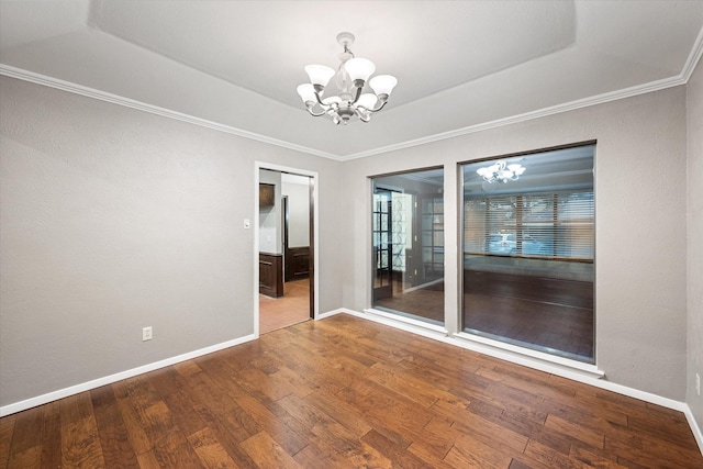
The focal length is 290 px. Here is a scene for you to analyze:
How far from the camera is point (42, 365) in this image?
7.40 feet

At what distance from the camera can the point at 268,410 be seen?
2188mm

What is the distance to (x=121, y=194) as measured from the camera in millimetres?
2584

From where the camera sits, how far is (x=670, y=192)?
2.22 meters

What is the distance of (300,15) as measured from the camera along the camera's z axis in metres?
1.77

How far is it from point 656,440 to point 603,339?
0.80 meters

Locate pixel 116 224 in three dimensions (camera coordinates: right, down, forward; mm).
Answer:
(-2079, -88, 2566)

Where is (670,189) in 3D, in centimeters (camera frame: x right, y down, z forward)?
(245, -35, 222)

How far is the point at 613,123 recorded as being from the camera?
2.45m

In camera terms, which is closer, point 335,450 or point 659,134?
point 335,450

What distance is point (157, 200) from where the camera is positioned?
2789 millimetres

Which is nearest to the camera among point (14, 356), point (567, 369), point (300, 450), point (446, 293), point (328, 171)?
point (300, 450)

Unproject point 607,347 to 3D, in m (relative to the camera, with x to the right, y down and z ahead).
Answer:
(2.21, 0.97, 2.49)

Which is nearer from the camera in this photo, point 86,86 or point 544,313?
point 86,86

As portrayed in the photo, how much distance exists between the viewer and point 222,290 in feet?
10.8

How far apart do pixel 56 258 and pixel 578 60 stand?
14.0ft

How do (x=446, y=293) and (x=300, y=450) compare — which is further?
(x=446, y=293)

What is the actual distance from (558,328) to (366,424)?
2.63 m

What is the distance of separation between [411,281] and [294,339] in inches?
76.1

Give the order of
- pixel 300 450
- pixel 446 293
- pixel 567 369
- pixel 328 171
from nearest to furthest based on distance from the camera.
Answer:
pixel 300 450
pixel 567 369
pixel 446 293
pixel 328 171

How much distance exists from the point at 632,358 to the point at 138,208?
4467 millimetres

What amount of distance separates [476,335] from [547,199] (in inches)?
65.3

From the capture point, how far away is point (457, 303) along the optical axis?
3.38 metres
